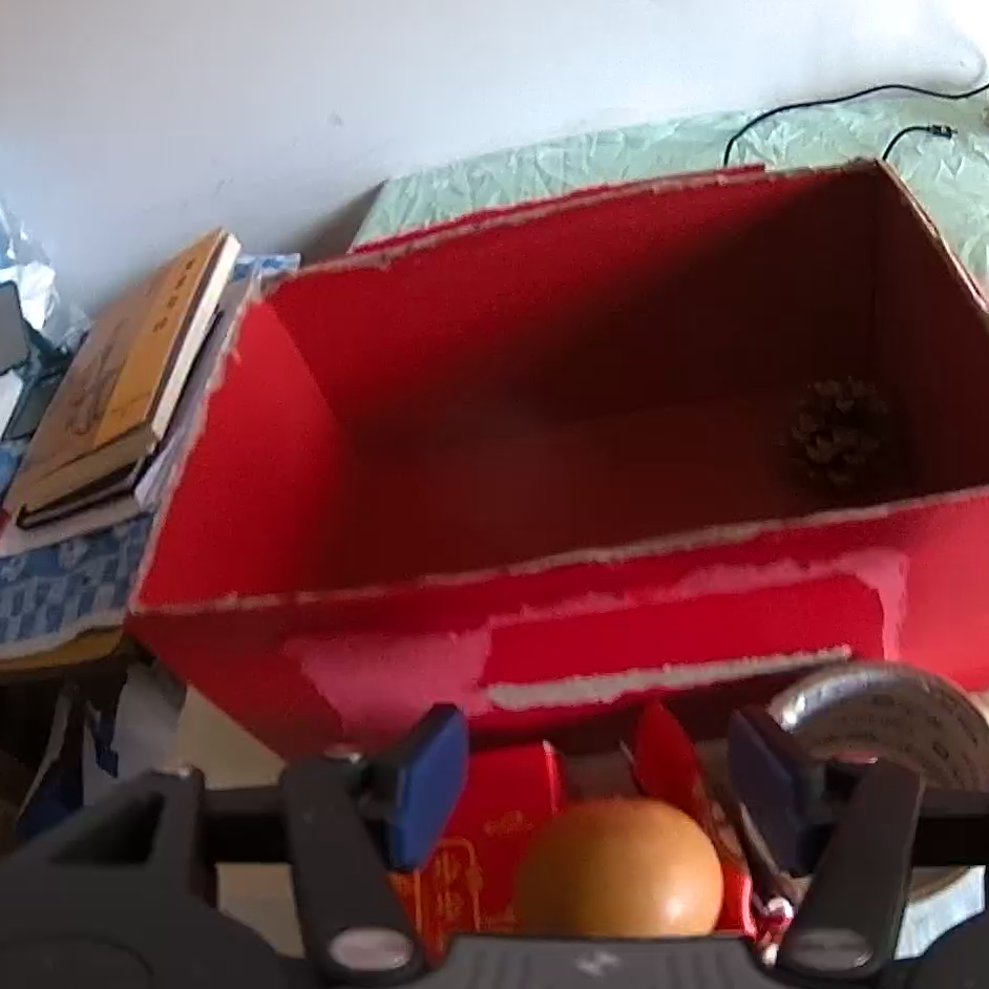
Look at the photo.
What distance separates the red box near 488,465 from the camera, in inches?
Roughly 16.3 in.
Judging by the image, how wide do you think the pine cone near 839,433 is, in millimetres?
Roughly 43 mm.
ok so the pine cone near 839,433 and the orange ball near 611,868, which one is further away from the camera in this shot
The pine cone.
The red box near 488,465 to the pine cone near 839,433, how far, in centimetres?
Roughly 18.4 cm.
